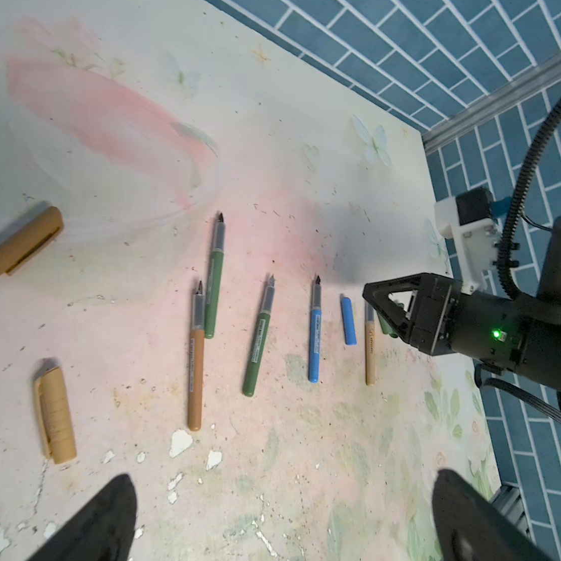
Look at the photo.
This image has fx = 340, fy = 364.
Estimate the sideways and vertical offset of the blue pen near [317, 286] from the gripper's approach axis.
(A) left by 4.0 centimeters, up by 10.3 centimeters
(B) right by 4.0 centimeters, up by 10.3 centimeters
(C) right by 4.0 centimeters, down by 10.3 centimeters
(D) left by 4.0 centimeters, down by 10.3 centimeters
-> C
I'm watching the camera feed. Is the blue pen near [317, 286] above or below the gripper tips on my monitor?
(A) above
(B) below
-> A
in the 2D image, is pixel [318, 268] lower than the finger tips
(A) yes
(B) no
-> B
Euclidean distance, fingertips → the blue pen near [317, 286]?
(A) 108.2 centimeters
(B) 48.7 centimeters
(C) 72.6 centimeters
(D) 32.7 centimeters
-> D
